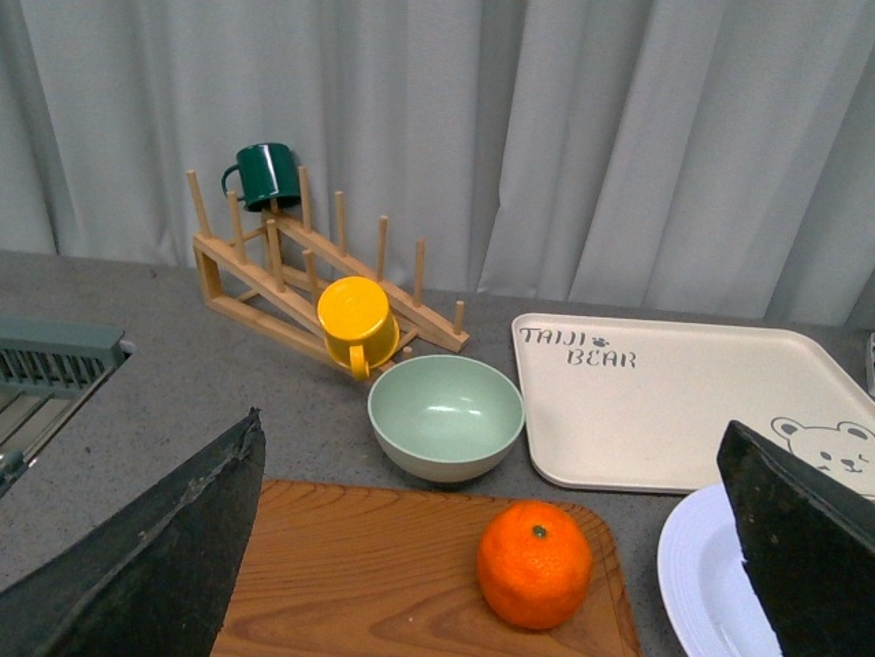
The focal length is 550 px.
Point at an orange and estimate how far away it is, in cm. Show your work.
Pixel: (533, 550)
Edges: (535, 501), (535, 628)
Apparent span = 628 - 501 = 127 px
True span: about 7.7 cm
Distance from the camera = focal length * true span / apparent span = 550 * 7.7 / 127 = 33.3 cm
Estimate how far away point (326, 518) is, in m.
0.42
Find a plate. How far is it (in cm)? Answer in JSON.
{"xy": [712, 602], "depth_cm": 37.6}
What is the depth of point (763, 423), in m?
0.56
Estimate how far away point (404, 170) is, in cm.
67.2
